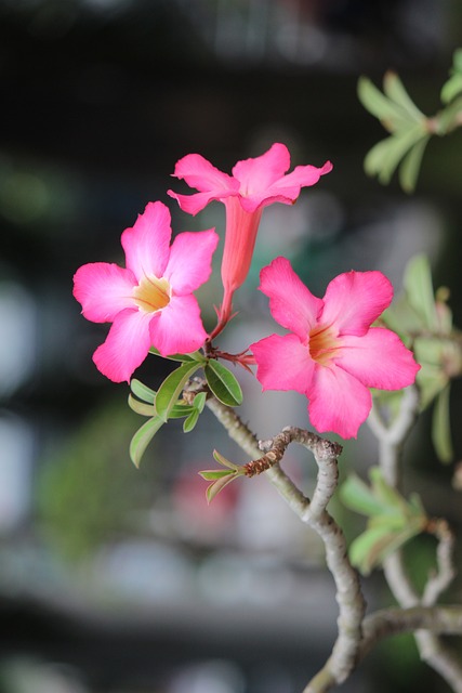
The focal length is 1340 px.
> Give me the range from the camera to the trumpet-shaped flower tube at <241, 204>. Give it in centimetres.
46.1 cm
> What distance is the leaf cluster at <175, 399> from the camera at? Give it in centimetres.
46.5 cm
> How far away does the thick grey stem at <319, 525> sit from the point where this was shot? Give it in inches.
19.4 in
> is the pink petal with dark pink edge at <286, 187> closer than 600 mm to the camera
Yes
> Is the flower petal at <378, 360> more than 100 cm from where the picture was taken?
No
